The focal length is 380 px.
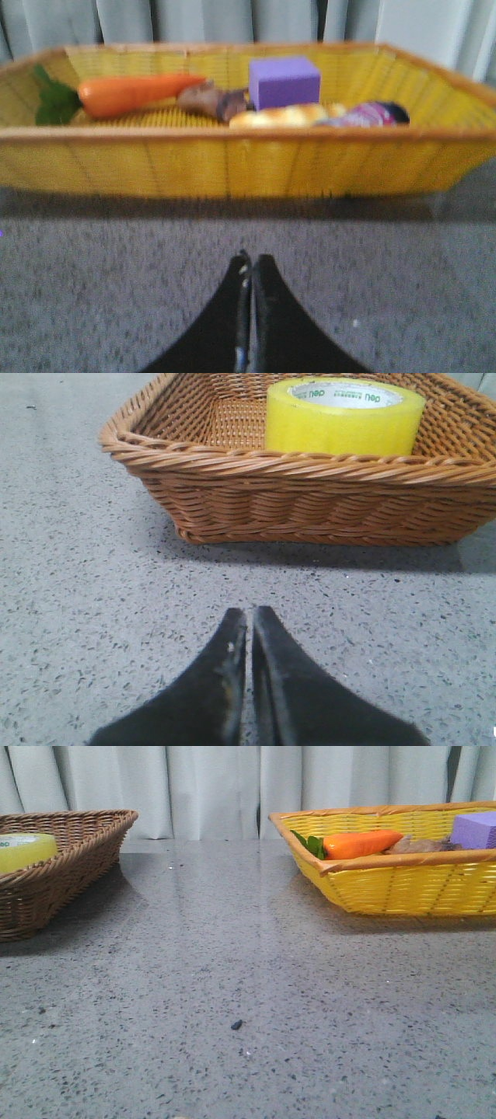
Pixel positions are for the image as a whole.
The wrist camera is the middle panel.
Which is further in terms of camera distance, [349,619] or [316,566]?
[316,566]

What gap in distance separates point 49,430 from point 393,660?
375 mm

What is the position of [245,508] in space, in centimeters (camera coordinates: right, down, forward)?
(-0.2, -1.9, 20.2)

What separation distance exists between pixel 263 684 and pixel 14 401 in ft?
1.649

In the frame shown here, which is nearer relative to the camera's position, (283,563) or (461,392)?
(283,563)

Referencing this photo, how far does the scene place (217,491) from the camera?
189 mm

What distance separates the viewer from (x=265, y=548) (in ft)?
0.762

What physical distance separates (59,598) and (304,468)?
0.136 meters

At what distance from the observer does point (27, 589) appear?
0.647 ft

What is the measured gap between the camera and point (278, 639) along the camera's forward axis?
9.0cm

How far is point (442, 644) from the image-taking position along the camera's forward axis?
0.580ft

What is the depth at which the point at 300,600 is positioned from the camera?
197mm

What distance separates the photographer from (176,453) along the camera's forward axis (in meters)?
0.169

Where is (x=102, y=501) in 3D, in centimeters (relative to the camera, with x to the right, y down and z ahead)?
(-10.3, -3.0, 27.1)

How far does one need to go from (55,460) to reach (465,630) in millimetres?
321

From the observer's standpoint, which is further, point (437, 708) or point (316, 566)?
point (316, 566)

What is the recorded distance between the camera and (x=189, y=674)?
0.244 ft

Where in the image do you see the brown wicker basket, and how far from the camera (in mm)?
(233, 479), 178 mm
